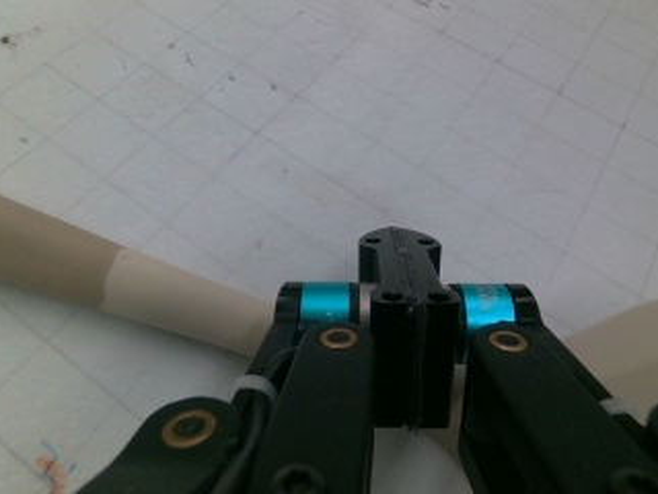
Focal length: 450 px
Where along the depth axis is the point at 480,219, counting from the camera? Depth: 129mm.
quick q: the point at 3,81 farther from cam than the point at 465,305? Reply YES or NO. YES
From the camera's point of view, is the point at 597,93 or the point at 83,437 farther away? The point at 597,93, it's more distant.
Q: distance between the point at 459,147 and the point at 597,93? ~61mm
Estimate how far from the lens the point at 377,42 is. It's 160mm away.
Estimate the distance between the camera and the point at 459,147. 140mm from the camera.
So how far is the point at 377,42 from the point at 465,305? roughly 119mm
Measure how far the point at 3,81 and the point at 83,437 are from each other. Looks like 114mm.
